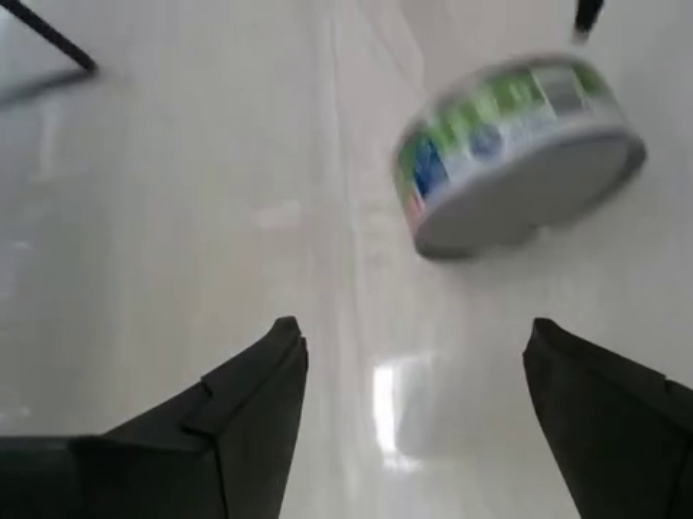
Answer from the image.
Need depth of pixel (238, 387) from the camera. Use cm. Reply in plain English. Around 7.3 centimeters.
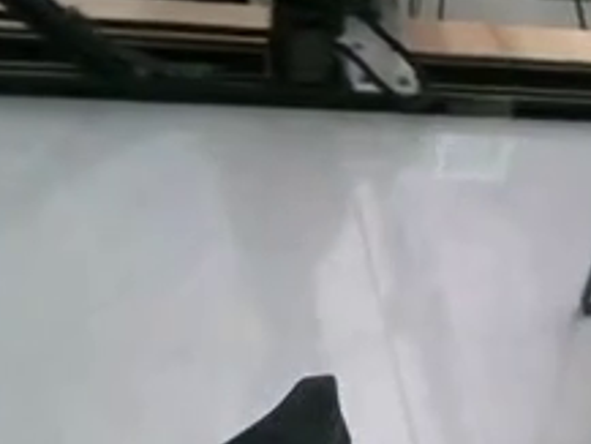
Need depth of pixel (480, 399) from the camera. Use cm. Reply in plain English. Around 46.8 centimeters.
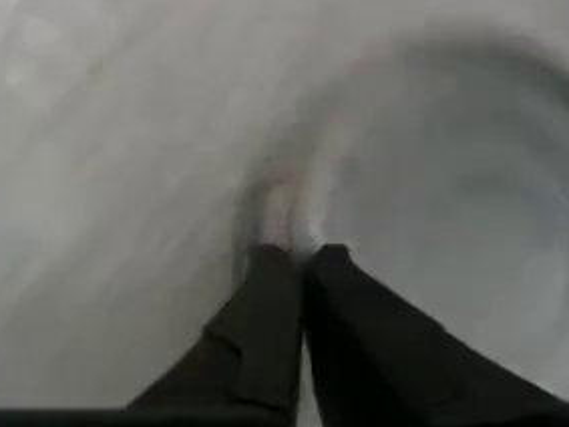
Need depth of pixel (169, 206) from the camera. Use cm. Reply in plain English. Around 11.1 centimeters.
